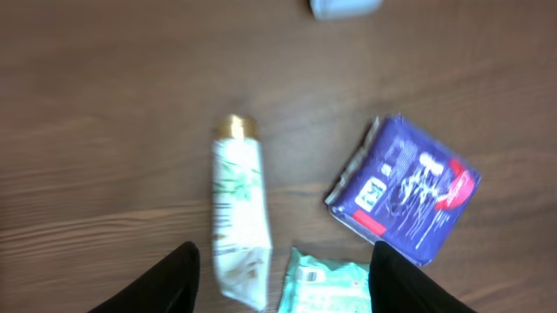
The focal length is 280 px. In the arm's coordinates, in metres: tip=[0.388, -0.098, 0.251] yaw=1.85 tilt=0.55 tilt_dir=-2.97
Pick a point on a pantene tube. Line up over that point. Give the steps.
Pantene tube: at (242, 247)
Where the gripper would land: (264, 204)
Error right in the image ≈ -0.023 m
Error up in the image ≈ -0.045 m
Image right, in the arm's axes = (cos(yaw), sin(yaw)) = (cos(1.85), sin(1.85)) = (-0.276, 0.961)
Image up, in the arm's axes = (-sin(yaw), cos(yaw)) = (-0.961, -0.276)
Move = error right × image right + error up × image up = -0.023 × (-0.276, 0.961) + (-0.045) × (-0.961, -0.276) = (0.050, -0.010) m
New position = tip + move = (0.388, -0.098) + (0.050, -0.010) = (0.438, -0.108) m
Length of the move = √(0.050² + (-0.010)²) = 0.051 m
Lined up already (within 0.02 m)? 0.051 ≥ 0.02, so no
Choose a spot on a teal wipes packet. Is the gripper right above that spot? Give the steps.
Teal wipes packet: at (325, 283)
Where the gripper would land: (264, 204)
Error right in the image ≈ 0.073 m
Error up in the image ≈ -0.091 m
Image right, in the arm's axes = (cos(yaw), sin(yaw)) = (cos(1.85), sin(1.85)) = (-0.276, 0.961)
Image up, in the arm's axes = (-sin(yaw), cos(yaw)) = (-0.961, -0.276)
Move = error right × image right + error up × image up = 0.073 × (-0.276, 0.961) + (-0.091) × (-0.961, -0.276) = (0.067, 0.095) m
New position = tip + move = (0.388, -0.098) + (0.067, 0.095) = (0.455, -0.003) m
Length of the move = √(0.067² + 0.095²) = 0.116 m
Lined up (within 0.02 m)? 0.116 ≥ 0.02, so no
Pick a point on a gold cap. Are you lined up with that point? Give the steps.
Gold cap: at (237, 126)
Where the gripper would land: (264, 204)
Error right in the image ≈ -0.032 m
Error up in the image ≈ 0.085 m
Image right, in the arm's axes = (cos(yaw), sin(yaw)) = (cos(1.85), sin(1.85)) = (-0.276, 0.961)
Image up, in the arm's axes = (-sin(yaw), cos(yaw)) = (-0.961, -0.276)
Move = error right × image right + error up × image up = -0.032 × (-0.276, 0.961) + 0.085 × (-0.961, -0.276) = (-0.073, -0.054) m
New position = tip + move = (0.388, -0.098) + (-0.073, -0.054) = (0.315, -0.152) m
Length of the move = √((-0.073)² + (-0.054)²) = 0.091 m
Lined up (within 0.02 m)? 0.091 ≥ 0.02, so no
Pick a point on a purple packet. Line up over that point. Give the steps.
Purple packet: at (399, 196)
Where the gripper would land: (264, 204)
Error right in the image ≈ 0.143 m
Error up in the image ≈ 0.011 m
Image right, in the arm's axes = (cos(yaw), sin(yaw)) = (cos(1.85), sin(1.85)) = (-0.276, 0.961)
Image up, in the arm's axes = (-sin(yaw), cos(yaw)) = (-0.961, -0.276)
Move = error right × image right + error up × image up = 0.143 × (-0.276, 0.961) + 0.011 × (-0.961, -0.276) = (-0.050, 0.134) m
New position = tip + move = (0.388, -0.098) + (-0.050, 0.134) = (0.338, 0.036) m
Length of the move = √((-0.050)² + 0.134²) = 0.143 m
Lined up already (within 0.02 m)? 0.143 ≥ 0.02, so no
